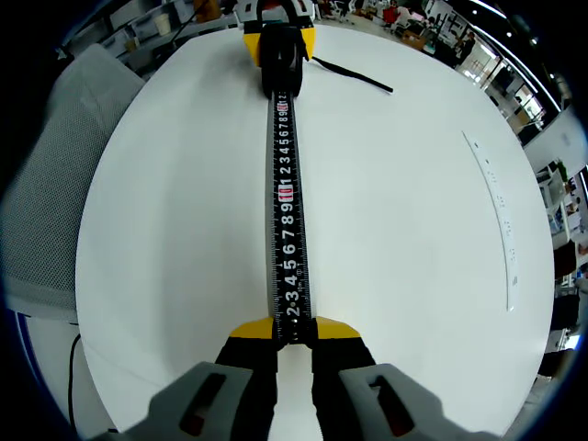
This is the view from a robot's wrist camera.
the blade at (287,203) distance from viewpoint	133 mm.
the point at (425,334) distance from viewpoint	123 mm.
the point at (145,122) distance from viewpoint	169 mm.
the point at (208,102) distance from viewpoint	178 mm.
